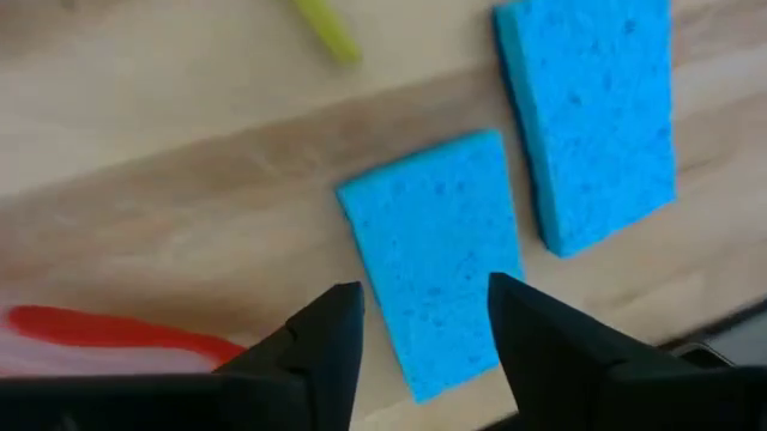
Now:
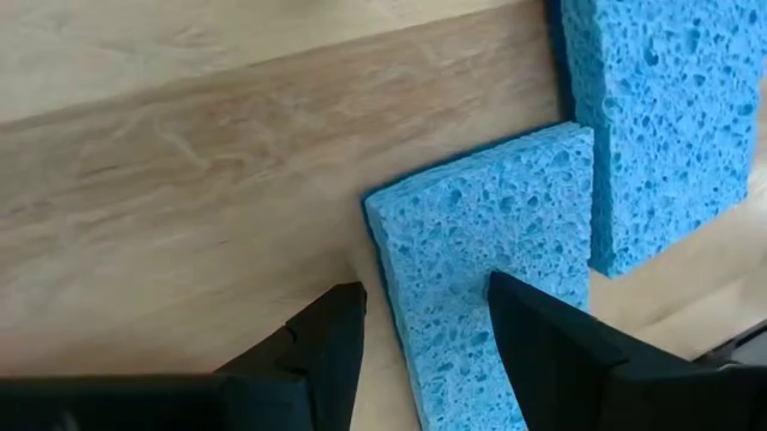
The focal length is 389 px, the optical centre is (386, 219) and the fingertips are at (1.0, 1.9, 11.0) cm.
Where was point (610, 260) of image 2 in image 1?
[559, 244]
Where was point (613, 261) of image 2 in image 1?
[562, 245]
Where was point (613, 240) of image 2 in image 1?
[555, 226]
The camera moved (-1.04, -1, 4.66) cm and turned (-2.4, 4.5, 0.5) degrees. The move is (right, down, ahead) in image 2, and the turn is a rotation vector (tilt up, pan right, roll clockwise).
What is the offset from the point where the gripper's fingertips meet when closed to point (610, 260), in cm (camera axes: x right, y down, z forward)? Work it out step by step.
In image 1: (559, 244)
Lens distortion: small
With the camera's turn undone = (559, 244) rotated by (2.4, -4.5, -0.5) degrees = (523, 226)
Parallax in x = 523 − 610 = -87 px
Pixels from centre = 523 − 386 = 137 px
Depth = (focal length × move right − pixels from centre × move ahead) / parallax = (389 × (-1.04) − 137 × 4.66) / (-87) = (-404.56 − 638.42) / (-87) = -1042.98 / (-87) = 12.0 cm
Right of the camera = (x − centre x) × depth / focal length = (610 − 386) × 12.0 / 389 = 6.9 cm
Down from the camera = (y − centre y) × depth / focal length = (260 − 219) × 12.0 / 389 = 1.3 cm
From the fingertips = (right, down, depth) − fingertips = (6.9, 1.3, 12.0) − (1.0, 1.9, 11.0) = (5.9, -0.6, 1.0) cm
Between the fingers? no
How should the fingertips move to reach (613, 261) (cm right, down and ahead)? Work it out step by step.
In image 1: (562, 245)
Lens distortion: small
With the camera's turn undone = (562, 245) rotated by (2.4, -4.5, -0.5) degrees = (526, 227)
Parallax in x = 526 − 613 = -87 px
Pixels from centre = 526 − 386 = 140 px
Depth = (focal length × move right − pixels from centre × move ahead) / parallax = (389 × (-1.04) − 140 × 4.66) / (-87) = (-404.56 − 652.4) / (-87) = -1056.96 / (-87) = 12.1 cm
Right of the camera = (x − centre x) × depth / focal length = (613 − 386) × 12.1 / 389 = 7.1 cm
Down from the camera = (y − centre y) × depth / focal length = (261 − 219) × 12.1 / 389 = 1.3 cm
From the fingertips = (right, down, depth) − fingertips = (7.1, 1.3, 12.1) − (1.0, 1.9, 11.0) = (6.1, -0.6, 1.1) cm
Between the fingers? no
